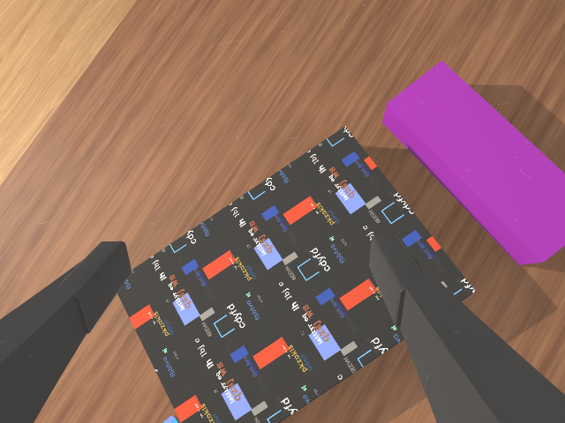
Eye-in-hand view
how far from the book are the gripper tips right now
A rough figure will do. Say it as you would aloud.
Four inches
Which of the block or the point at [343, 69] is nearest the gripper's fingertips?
The block
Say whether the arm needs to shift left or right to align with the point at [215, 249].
Left
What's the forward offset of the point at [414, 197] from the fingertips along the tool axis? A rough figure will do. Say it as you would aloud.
Five inches
